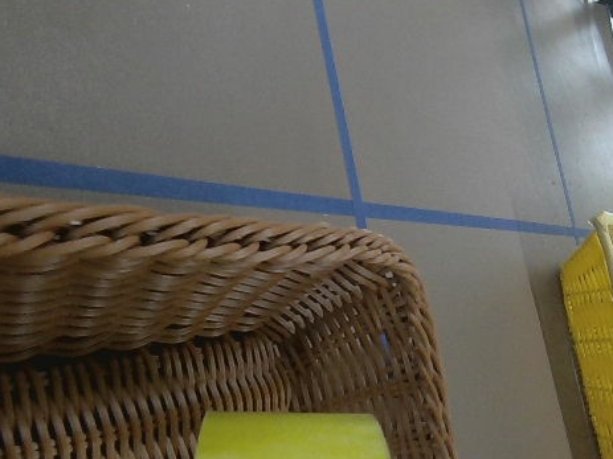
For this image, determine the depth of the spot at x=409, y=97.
0.458 metres
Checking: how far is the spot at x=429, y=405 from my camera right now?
0.257 metres
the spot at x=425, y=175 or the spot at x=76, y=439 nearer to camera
the spot at x=76, y=439
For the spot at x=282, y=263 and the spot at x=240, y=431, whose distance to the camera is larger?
the spot at x=282, y=263
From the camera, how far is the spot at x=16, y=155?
0.219 metres
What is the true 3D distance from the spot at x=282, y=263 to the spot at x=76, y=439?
0.091 metres
